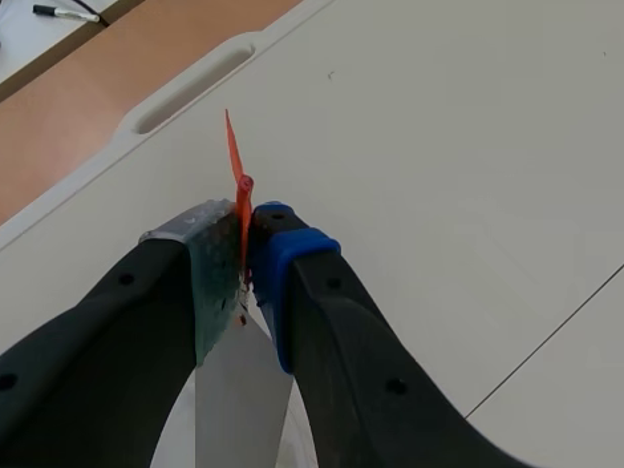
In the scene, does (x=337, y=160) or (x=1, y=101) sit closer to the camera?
(x=337, y=160)

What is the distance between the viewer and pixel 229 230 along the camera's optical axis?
0.121 meters

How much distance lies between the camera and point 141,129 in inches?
14.11

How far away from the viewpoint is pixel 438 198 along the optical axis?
0.286m

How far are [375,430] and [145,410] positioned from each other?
4.6 cm

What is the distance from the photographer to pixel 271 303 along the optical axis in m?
0.109

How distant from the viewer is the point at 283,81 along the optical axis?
0.346 m

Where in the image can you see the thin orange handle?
(235, 153)

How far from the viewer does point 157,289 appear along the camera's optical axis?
0.089m

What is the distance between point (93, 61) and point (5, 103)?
144 millimetres

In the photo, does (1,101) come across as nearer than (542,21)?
No

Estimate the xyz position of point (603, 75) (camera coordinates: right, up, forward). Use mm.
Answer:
(169, 92, 299)

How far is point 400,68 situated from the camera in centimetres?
33.2

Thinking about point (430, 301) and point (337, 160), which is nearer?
point (430, 301)

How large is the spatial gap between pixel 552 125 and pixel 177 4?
25.67 inches

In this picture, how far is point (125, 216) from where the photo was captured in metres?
0.322

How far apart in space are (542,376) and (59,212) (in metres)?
0.295

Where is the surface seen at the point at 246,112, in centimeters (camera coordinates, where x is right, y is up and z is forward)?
(-4.4, 8.1, 34.1)
